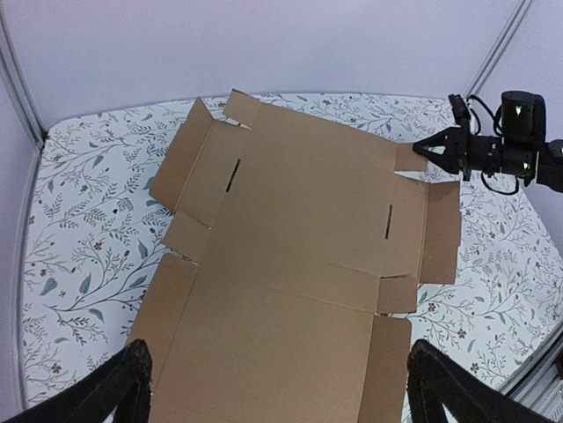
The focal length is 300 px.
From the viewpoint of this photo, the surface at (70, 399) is 0.05 metres away.
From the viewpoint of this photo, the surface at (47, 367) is 0.26 metres away.
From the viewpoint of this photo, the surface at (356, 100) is 0.68 metres away.
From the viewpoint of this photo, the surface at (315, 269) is 0.38 metres away.
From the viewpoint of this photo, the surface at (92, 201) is 0.41 metres away.
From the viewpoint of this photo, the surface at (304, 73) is 0.62 metres away.
